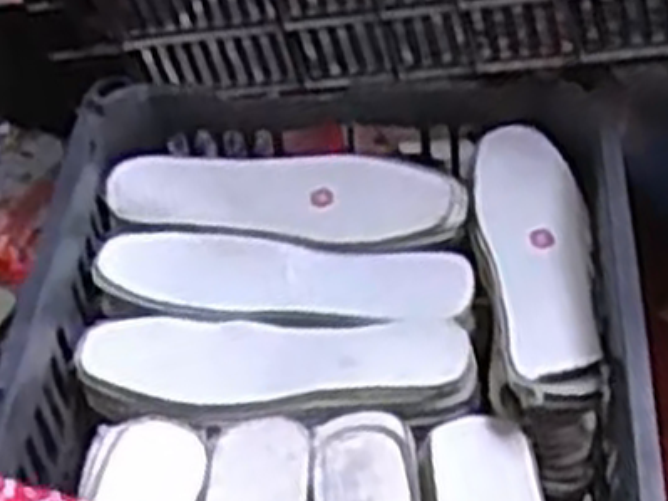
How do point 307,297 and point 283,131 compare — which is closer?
point 307,297

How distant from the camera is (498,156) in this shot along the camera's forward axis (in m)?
0.886

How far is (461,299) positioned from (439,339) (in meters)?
0.036

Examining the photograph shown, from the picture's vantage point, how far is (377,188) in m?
0.868

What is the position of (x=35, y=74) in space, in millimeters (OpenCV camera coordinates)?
(-241, -142, 1111)

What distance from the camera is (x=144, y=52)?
100.8 cm

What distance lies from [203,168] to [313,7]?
0.148 meters

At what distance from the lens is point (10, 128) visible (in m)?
1.226

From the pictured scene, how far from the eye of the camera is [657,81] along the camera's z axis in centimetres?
92.8

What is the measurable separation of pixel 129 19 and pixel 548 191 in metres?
0.358

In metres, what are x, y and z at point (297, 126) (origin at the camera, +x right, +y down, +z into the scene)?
(-0.025, -0.085, 0.921)

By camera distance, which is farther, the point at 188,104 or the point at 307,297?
the point at 188,104

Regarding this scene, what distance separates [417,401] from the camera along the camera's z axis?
77.0cm

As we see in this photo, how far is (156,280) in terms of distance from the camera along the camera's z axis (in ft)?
2.776

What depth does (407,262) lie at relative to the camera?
837 mm

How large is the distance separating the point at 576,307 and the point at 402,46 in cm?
23.2

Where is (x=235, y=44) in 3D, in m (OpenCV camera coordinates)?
(-0.070, -0.148, 0.972)

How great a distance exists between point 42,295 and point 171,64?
27.5 centimetres

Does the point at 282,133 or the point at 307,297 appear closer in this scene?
the point at 307,297

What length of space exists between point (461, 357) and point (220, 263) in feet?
0.575

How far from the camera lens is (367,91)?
2.979 feet
